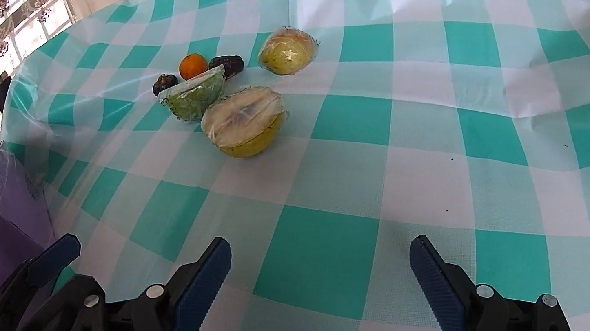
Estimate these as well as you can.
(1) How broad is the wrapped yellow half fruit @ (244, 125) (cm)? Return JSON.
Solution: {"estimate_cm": 5.5}
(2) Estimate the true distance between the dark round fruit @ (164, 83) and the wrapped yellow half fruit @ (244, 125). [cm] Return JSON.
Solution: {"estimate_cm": 20.1}
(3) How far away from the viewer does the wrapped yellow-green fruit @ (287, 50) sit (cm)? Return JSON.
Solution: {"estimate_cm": 23.7}
